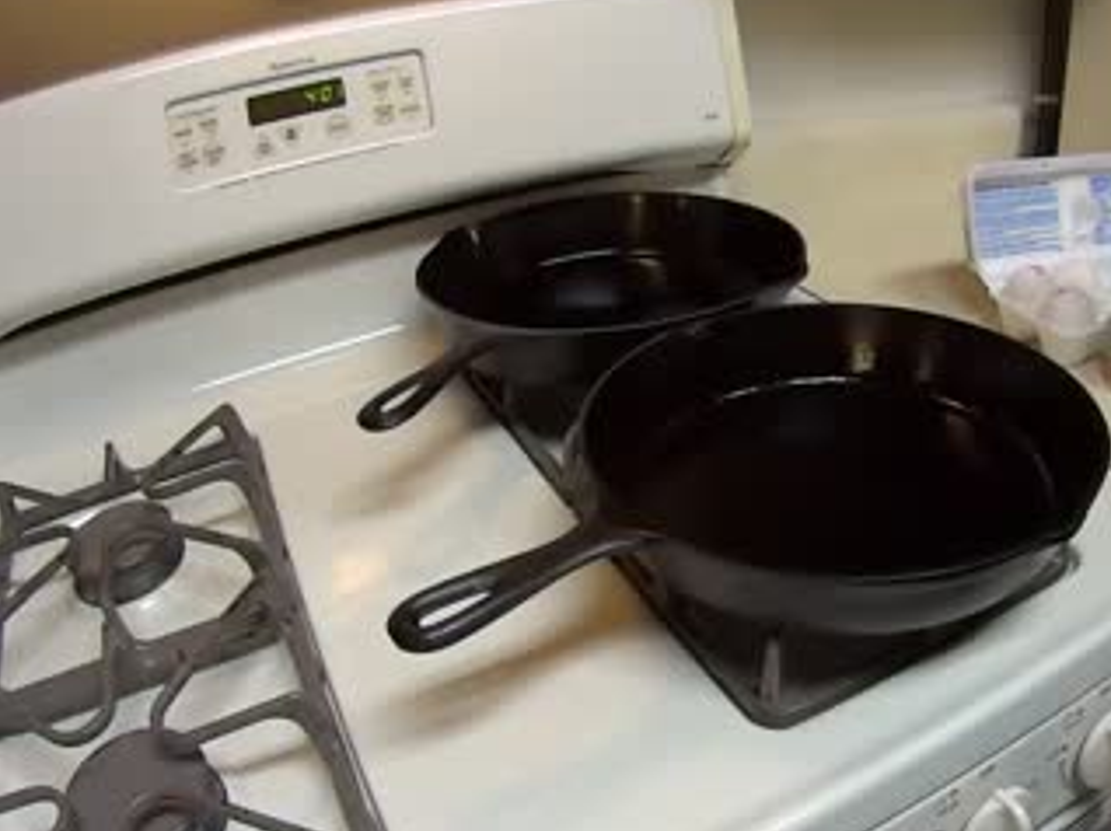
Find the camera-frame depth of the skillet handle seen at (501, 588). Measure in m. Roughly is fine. approximately 0.98 meters
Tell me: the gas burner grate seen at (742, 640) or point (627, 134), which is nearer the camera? the gas burner grate seen at (742, 640)
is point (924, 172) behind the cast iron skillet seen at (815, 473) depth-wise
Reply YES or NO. YES
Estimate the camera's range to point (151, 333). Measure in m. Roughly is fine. approximately 1.28 meters
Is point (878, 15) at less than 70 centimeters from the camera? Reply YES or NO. NO
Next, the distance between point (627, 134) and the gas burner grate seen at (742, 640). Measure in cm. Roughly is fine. approximately 45 centimeters
